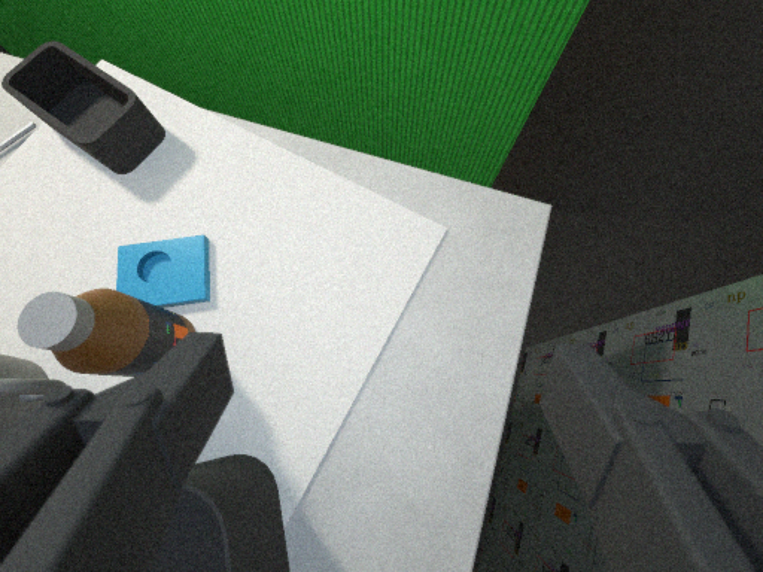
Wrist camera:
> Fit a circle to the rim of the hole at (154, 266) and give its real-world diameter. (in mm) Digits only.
28
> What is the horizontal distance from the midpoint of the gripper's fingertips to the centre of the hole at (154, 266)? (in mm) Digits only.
210
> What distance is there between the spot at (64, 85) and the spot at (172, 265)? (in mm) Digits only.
218
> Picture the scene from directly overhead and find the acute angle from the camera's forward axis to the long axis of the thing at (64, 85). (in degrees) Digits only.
54
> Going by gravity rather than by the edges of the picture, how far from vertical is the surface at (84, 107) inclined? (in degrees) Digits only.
90
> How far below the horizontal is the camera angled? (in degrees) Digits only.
74
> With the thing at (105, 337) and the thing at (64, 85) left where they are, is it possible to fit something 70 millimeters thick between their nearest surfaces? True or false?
True.
